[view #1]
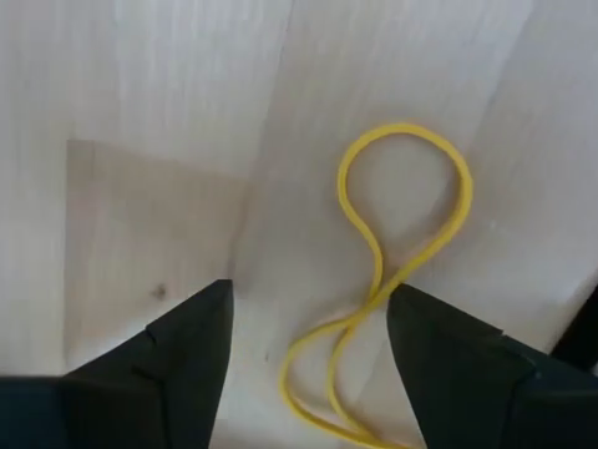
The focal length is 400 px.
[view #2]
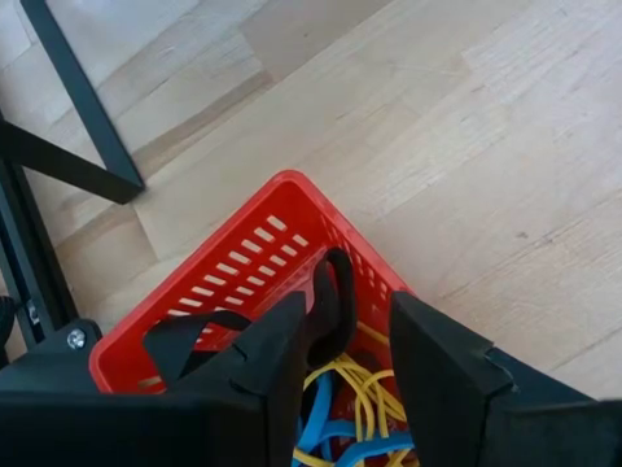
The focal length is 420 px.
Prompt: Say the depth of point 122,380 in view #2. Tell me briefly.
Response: It's roughly 16.6 centimetres from the lens.

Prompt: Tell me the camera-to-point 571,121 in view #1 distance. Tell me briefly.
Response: Close to 9.0 centimetres.

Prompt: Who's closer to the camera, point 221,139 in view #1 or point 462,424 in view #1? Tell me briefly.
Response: Point 462,424 in view #1, I think.

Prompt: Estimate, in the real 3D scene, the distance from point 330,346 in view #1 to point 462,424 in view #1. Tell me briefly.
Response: Best guess: 4.7 centimetres.

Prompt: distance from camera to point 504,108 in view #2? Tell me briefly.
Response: It's 19.5 centimetres away.

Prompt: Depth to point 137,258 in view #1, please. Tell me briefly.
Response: That's 10.8 centimetres.

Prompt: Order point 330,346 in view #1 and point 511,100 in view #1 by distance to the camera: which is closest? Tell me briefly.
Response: Point 511,100 in view #1 sits closer.

